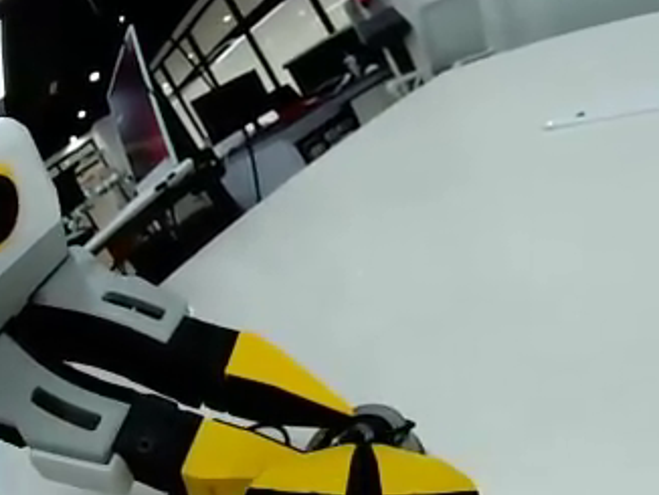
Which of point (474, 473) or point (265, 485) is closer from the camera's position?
point (265, 485)

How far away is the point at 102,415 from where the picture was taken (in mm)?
109

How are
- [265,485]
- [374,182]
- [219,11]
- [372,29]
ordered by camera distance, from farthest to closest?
1. [219,11]
2. [372,29]
3. [374,182]
4. [265,485]

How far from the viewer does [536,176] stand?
27.4 centimetres

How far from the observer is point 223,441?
11.3cm

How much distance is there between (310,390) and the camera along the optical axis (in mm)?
140

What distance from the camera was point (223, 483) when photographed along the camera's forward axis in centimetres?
10.5

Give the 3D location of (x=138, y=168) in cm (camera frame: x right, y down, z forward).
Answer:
(-39.0, -15.6, 80.0)

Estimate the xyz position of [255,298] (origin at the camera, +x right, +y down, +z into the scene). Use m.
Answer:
(-0.060, 0.041, 0.343)

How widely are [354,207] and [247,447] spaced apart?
32.0 cm

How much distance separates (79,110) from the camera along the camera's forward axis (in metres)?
4.353

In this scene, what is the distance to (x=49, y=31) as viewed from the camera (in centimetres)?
280.3

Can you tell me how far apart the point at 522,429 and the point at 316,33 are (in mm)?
4106

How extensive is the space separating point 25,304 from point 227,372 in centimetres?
8.1

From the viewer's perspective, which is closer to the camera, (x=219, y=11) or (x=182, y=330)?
(x=182, y=330)

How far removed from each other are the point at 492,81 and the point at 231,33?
4.301 meters

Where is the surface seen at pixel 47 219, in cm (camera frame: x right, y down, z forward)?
(-9.9, -0.9, 12.6)

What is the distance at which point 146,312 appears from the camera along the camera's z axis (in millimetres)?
153

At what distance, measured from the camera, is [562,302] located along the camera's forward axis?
16.3 centimetres

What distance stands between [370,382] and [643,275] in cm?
13.0

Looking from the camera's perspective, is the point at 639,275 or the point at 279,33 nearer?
the point at 639,275

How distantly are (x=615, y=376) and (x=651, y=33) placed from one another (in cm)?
65.0

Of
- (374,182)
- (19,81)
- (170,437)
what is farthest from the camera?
(19,81)
